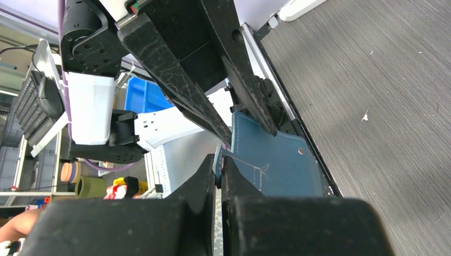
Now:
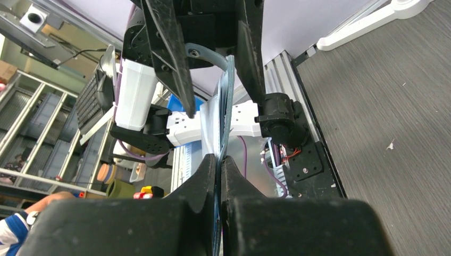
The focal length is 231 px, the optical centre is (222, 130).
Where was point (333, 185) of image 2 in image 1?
[315, 162]
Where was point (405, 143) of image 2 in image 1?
[378, 113]
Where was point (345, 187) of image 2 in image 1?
[327, 163]
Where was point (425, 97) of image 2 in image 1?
[392, 65]
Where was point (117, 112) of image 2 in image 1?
[73, 129]
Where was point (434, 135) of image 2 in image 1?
[404, 102]
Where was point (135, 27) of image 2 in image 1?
[73, 33]
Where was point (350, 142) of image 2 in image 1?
[326, 117]
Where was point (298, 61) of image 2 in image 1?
[260, 34]
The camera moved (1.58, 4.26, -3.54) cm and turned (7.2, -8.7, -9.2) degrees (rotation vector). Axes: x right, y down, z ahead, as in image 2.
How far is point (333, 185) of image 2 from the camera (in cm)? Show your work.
Same point in image 1: (315, 162)
Lens distortion: small
With the camera's turn undone = (315, 162) rotated by (-7.2, 8.7, 9.2) degrees = (353, 215)
Disparity in y = 215 - 185 = 30 px
Pixels from centre = 215 - 130 = 85 px
Depth = (focal length × move down - pixels from centre × move ahead) / disparity = (231 × 4.26 - 85 × (-3.54)) / 30 = (984.06 - (-300.9)) / 30 = 1284.96 / 30 = 42.8 cm
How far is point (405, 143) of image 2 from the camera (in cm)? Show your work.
Same point in image 1: (378, 113)
Lens distortion: small
With the camera's turn undone = (378, 113) rotated by (-7.2, 8.7, 9.2) degrees = (435, 173)
Disparity in x = 435 - 405 = 30 px
Pixels from centre = 435 - 222 = 213 px
Depth = (focal length × move right - pixels from centre × move ahead) / disparity = (231 × 1.58 - 213 × (-3.54)) / 30 = (364.98 - (-754.02)) / 30 = 1119 / 30 = 37.3 cm
